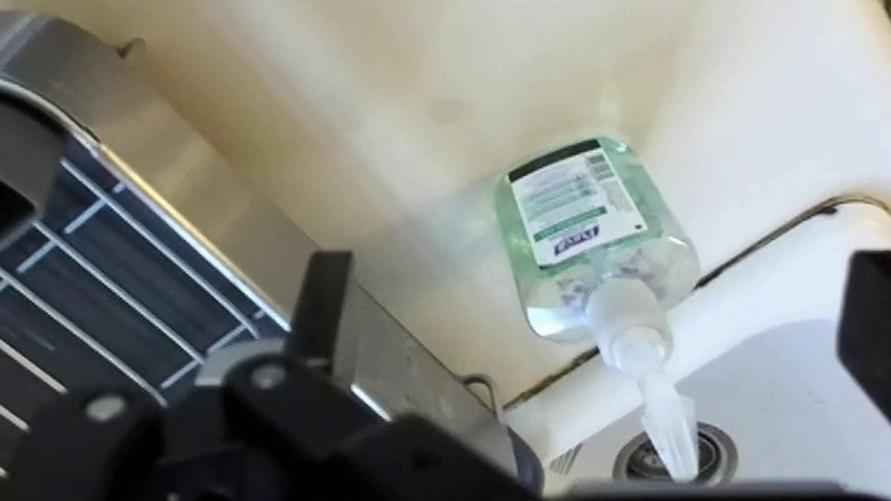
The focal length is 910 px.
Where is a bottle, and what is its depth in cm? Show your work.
Location: (602, 252)
Opposite edges: (572, 341), (698, 264)
Apparent span = √((698 - 572)² + (341 - 264)²) = 148 px
Physical span ≈ 6.0 cm
Depth = focal length × physical span / apparent span = 910 × 6.0 / 148 = 36.9 cm
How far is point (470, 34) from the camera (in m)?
0.420
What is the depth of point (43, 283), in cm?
39.7
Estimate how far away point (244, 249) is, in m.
0.336
